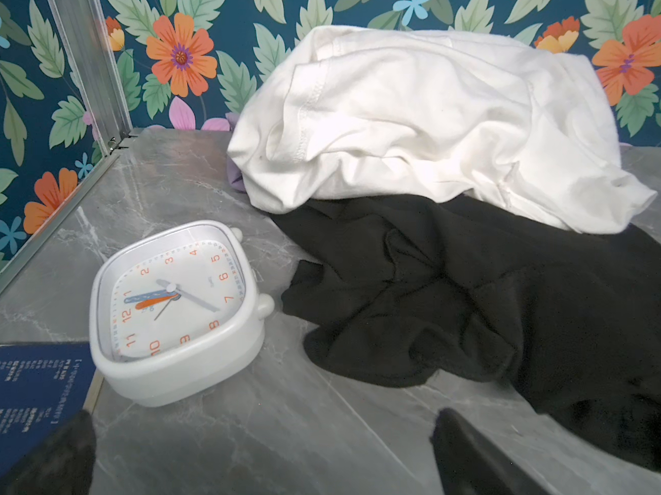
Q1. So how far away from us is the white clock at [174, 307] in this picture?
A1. It's 17.8 centimetres away.

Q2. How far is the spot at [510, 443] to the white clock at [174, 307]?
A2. My estimate is 18.6 centimetres.

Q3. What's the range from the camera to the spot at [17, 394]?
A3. Roughly 15.8 centimetres.

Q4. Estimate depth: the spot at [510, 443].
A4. It's 19.2 centimetres away.

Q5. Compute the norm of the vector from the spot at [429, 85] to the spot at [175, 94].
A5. It comes to 35.1 centimetres.

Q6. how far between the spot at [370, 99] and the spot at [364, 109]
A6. The distance is about 0.7 centimetres.

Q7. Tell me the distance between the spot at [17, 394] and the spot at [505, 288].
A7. Somewhere around 26.3 centimetres.

